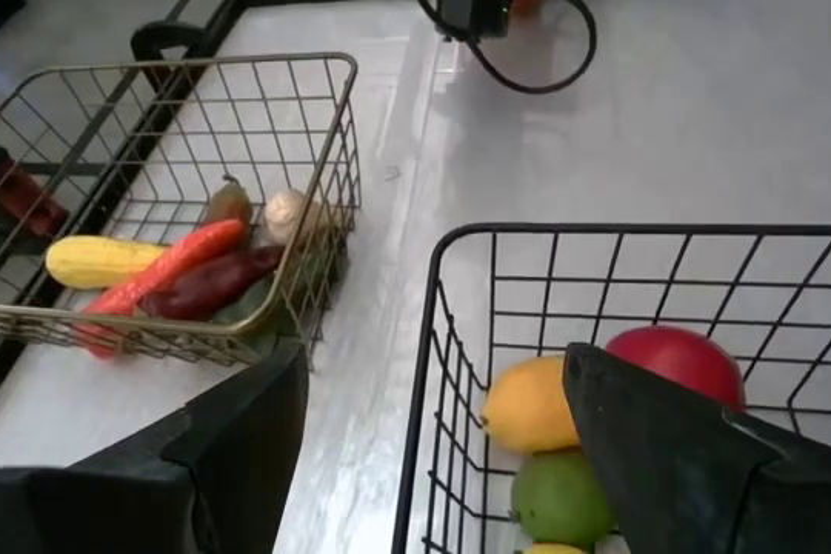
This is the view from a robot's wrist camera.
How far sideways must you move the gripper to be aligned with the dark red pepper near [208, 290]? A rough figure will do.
Left 131 millimeters.
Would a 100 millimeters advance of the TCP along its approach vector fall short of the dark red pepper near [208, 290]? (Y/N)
Y.
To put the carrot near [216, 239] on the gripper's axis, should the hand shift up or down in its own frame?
Down.
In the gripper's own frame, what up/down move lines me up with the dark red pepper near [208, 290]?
Down 62 millimeters.
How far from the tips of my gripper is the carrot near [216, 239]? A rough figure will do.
291 millimeters.
